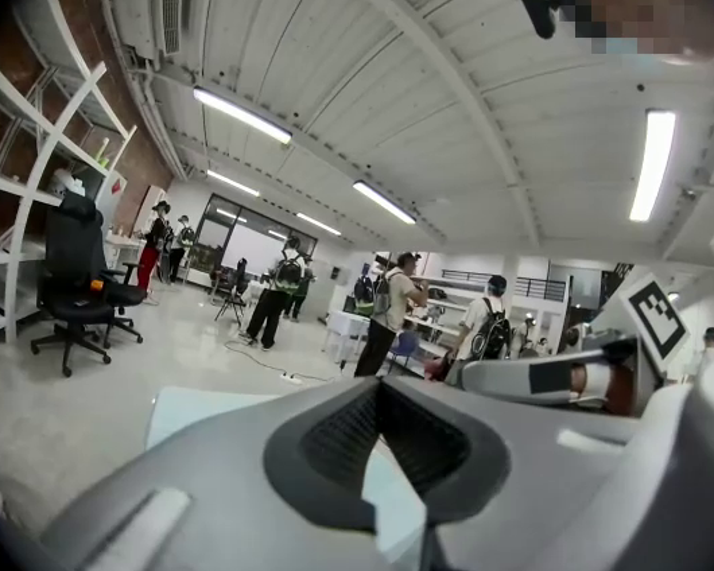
Find the distance between the spot at pixel (359, 187) and the camera. ~8.3 feet
Between the spot at pixel (344, 226) and the spot at pixel (235, 222), how far is it? ~8.9 feet
I'm trying to tell which is farther from the camera, the spot at pixel (216, 123) or the spot at pixel (527, 132). the spot at pixel (216, 123)
From this vantage point, how far off is the spot at pixel (344, 226)? ~15.9 feet
